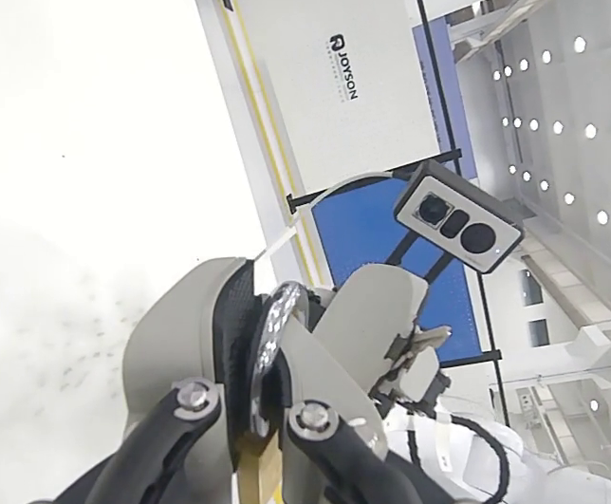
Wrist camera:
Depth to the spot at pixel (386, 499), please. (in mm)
Looks like 73 mm.
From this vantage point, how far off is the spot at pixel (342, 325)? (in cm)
It's 17 cm away.
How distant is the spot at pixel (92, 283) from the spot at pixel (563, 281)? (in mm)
About 7522 mm, straight-line.
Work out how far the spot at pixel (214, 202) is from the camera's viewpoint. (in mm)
It's about 567 mm away.
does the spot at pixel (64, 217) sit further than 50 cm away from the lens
no
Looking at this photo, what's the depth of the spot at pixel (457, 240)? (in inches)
I'd say 10 in.
